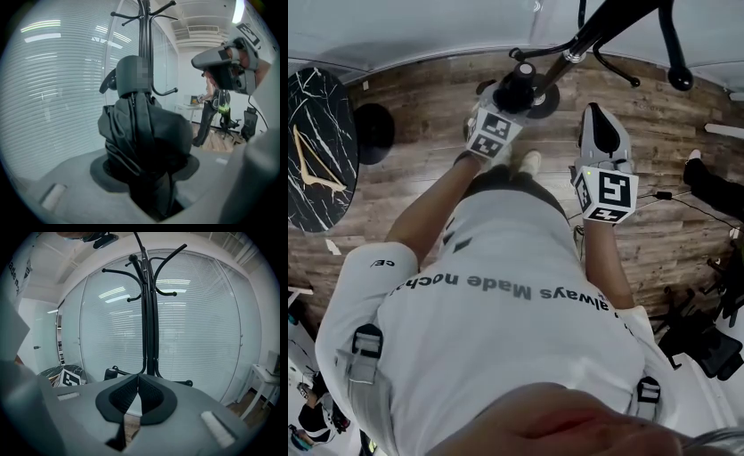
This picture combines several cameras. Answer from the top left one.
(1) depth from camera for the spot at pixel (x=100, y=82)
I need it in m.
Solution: 0.406
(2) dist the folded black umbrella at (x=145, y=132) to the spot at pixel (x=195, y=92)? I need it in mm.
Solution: 2508
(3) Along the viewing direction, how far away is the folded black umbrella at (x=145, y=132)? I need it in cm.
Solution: 6.1
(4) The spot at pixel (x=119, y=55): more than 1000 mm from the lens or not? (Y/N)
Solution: N
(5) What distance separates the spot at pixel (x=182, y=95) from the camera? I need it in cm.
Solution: 195.3
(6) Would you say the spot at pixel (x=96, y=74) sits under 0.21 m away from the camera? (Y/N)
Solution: N
